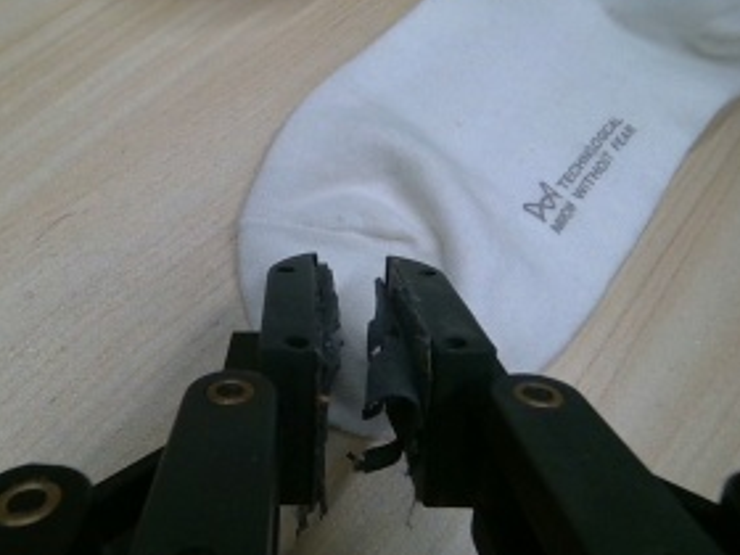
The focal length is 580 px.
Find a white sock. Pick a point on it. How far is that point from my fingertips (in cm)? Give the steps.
Where the fingertips would meet: at (353, 315), depth ≈ 11.4 cm
White sock: at (477, 157), depth ≈ 13.6 cm
Forward = object depth - fingertip depth = 13.6 - 11.4 = 2.2 cm
Right of the fingertips ≈ 3.1 cm
Down from the fingertips ≈ -3.6 cm
Total distance = √(forward² + right² + down²) = √(2.2² + 3.1² + (-3.6)²) = 5.2 cm
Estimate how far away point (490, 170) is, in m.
0.134
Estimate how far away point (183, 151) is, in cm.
12.9
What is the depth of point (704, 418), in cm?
11.9
